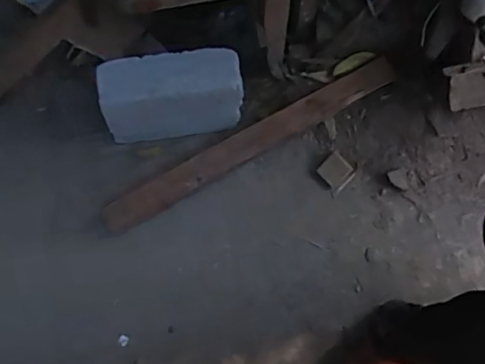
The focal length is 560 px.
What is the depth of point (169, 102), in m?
1.134
